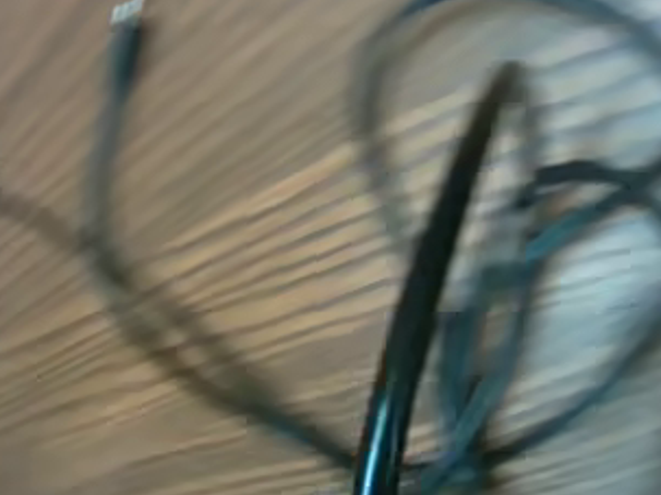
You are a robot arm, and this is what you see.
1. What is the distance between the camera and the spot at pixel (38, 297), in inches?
12.3 inches
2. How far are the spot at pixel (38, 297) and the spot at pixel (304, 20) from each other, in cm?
17.0 centimeters
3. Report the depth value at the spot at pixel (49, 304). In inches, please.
12.1 inches
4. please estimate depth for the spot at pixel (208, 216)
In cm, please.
25.7 centimeters
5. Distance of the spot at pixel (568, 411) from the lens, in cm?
19.1 centimeters
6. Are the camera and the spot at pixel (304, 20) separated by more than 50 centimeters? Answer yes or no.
no
